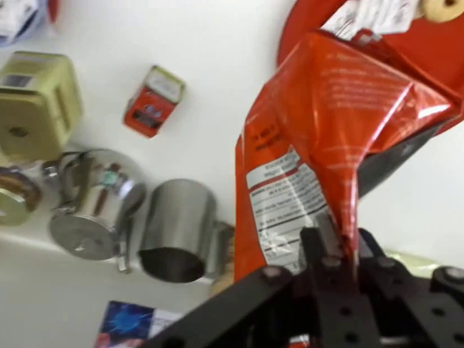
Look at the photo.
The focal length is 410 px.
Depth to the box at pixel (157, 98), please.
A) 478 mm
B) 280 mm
A

